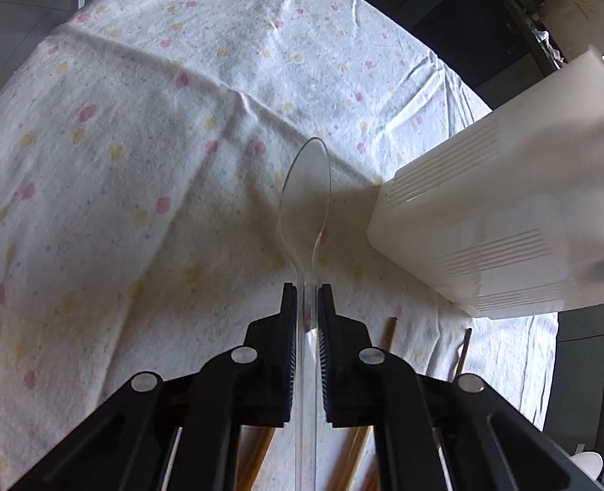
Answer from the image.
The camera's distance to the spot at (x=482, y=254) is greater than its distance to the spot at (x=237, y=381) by 2.8 inches.
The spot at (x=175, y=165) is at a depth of 5.6 inches.
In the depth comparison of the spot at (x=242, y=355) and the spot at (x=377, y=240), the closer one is the spot at (x=242, y=355).
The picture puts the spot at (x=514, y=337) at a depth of 10.2 inches.
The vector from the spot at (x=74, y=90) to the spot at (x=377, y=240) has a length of 7.5 inches.
